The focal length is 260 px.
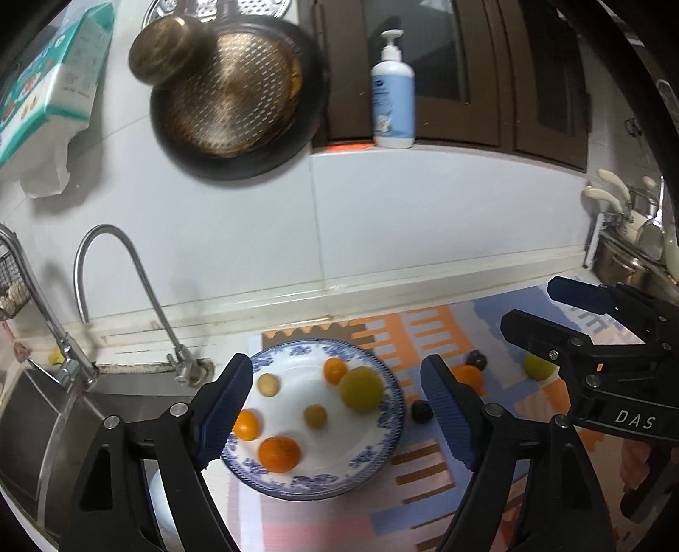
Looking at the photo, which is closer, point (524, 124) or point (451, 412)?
point (451, 412)

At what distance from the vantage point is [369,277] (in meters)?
0.406

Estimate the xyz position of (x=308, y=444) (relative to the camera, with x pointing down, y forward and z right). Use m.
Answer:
(0.161, 0.234, -0.029)

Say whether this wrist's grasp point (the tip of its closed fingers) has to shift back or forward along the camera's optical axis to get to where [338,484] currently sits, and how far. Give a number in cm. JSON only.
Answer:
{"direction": "forward", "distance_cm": 5.6}

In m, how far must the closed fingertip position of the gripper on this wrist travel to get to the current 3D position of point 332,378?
0.176

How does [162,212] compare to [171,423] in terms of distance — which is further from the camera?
[162,212]

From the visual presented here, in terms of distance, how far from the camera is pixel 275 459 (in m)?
0.192

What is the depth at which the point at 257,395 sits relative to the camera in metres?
0.288

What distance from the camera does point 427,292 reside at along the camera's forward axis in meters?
0.422

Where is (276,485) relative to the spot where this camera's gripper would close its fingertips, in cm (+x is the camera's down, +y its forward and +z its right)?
(14.7, 5.6, -5.6)

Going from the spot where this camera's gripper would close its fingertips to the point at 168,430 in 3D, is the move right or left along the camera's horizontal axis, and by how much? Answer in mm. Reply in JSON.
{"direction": "left", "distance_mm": 52}

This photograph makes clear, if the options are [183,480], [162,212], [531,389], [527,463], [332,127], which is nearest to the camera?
[183,480]

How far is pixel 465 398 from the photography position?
7.8 centimetres

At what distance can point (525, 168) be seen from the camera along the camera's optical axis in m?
0.340

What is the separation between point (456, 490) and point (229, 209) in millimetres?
416

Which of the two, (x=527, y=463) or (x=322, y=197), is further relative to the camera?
(x=322, y=197)

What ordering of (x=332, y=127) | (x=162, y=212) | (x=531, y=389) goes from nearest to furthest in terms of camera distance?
(x=531, y=389)
(x=162, y=212)
(x=332, y=127)

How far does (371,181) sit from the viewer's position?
1.076ft

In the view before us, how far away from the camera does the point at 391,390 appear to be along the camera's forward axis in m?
0.275

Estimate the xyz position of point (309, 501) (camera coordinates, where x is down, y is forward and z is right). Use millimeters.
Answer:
(197, 181, -25)

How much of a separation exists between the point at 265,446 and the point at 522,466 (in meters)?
0.263

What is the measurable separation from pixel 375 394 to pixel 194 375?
0.858 feet

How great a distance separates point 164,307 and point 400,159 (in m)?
0.434

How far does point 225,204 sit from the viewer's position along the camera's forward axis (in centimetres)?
31.0

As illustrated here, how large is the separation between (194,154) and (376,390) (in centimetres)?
33.0

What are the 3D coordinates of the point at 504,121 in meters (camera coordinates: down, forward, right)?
(-0.323, 0.349, 0.325)

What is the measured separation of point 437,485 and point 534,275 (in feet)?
1.600
